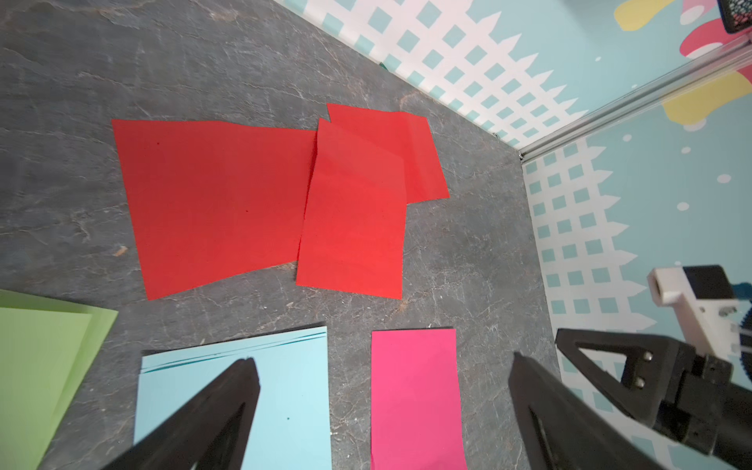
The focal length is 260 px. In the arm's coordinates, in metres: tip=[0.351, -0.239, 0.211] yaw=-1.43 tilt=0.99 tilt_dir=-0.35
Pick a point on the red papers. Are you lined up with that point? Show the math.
Red papers: at (212, 204)
Where the gripper would land, going straight down: (257, 352)
Gap right in the image ≈ -0.061 m
Gap up in the image ≈ 0.125 m
Image right, in the arm's axes = (cos(yaw), sin(yaw)) = (cos(-1.43), sin(-1.43)) = (0.140, -0.990)
Image up, in the arm's axes = (-sin(yaw), cos(yaw)) = (0.990, 0.140)
Move = gap right · image right + gap up · image up = -0.061 · (0.140, -0.990) + 0.125 · (0.990, 0.140) = (0.115, 0.078) m
New position = tip + move = (0.351, -0.239) + (0.115, 0.078) = (0.466, -0.161) m
Length of the move = √(0.115² + 0.078²) = 0.139 m
Lined up (within 0.02 m)? 0.139 ≥ 0.02, so no
